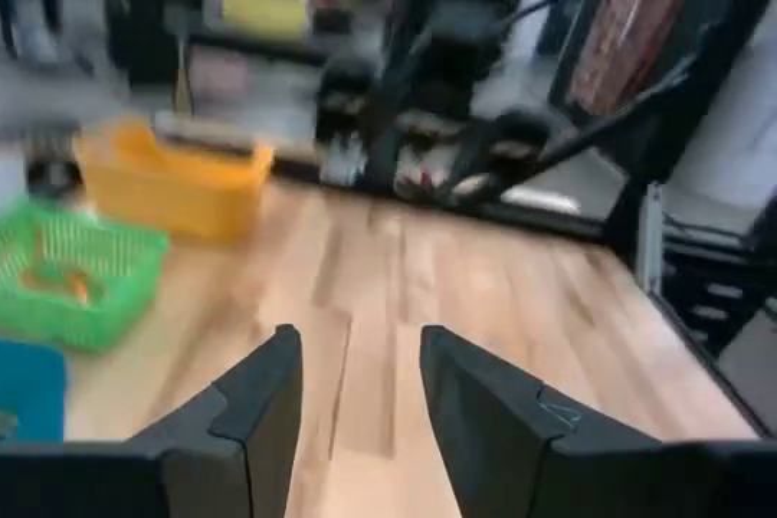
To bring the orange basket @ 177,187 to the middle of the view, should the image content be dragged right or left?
Right
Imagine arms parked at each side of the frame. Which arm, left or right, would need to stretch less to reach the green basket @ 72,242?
Left
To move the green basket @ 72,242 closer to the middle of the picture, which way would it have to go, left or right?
Right
